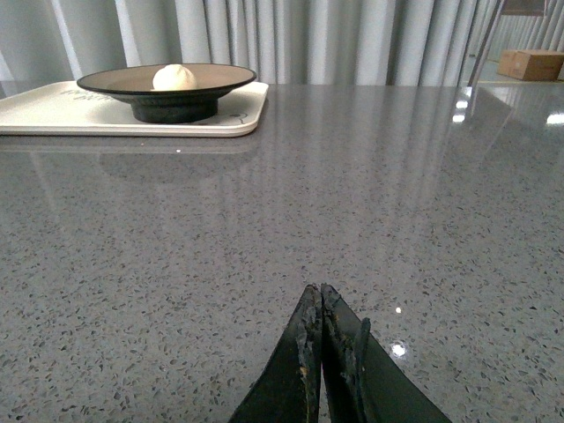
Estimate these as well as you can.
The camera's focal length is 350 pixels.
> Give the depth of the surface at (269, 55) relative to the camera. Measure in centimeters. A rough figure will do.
66 cm
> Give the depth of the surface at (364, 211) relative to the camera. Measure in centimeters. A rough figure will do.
26 cm
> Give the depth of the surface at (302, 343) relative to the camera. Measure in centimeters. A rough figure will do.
7 cm
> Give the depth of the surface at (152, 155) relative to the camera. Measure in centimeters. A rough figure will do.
35 cm
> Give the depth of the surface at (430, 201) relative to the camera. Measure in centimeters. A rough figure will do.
27 cm
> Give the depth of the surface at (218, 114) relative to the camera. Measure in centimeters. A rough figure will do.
48 cm
